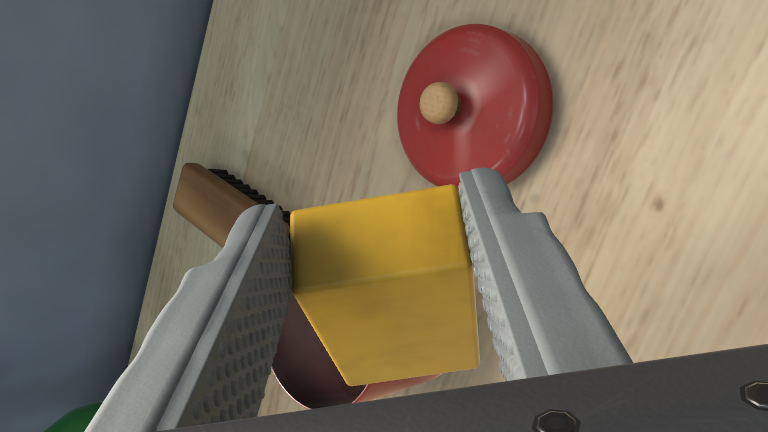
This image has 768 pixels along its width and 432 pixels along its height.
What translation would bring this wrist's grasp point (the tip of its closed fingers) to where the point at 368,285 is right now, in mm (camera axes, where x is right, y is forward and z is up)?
(-2, -8, -16)

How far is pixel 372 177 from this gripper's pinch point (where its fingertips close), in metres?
0.232

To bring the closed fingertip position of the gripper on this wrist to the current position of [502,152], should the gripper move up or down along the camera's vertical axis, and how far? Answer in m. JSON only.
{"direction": "up", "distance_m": 0.035}

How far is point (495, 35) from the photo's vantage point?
337 mm

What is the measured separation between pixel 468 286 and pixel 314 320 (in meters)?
0.046

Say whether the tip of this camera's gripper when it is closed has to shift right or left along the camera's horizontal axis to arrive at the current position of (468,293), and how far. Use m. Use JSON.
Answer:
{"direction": "right", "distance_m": 0.027}

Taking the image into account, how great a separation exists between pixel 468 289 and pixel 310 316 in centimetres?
4.6

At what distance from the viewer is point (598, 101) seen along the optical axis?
0.323 metres

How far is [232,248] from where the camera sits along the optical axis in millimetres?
155

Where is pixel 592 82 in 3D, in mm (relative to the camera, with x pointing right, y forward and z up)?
(103, 325, 66)

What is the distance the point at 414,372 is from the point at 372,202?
0.255 ft

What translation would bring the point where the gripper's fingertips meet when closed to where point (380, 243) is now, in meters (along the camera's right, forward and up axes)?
(0.001, -0.004, -0.005)

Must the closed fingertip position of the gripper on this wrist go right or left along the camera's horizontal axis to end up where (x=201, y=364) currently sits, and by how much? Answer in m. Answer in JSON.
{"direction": "left", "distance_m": 0.028}

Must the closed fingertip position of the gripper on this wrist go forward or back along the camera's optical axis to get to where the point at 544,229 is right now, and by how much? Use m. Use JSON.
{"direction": "back", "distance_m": 0.051}

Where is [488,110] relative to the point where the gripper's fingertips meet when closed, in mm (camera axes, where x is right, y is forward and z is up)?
(56, 149, 57)

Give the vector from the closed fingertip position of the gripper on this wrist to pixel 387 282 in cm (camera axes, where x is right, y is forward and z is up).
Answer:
(0.3, -0.8, -1.5)

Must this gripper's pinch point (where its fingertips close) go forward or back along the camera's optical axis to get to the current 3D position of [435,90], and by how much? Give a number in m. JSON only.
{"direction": "forward", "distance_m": 0.147}

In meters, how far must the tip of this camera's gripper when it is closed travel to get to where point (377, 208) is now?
0.006

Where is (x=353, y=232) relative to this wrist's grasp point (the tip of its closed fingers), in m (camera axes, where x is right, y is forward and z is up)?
(-0.006, -0.001, -0.002)

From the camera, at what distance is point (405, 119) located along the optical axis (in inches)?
14.60
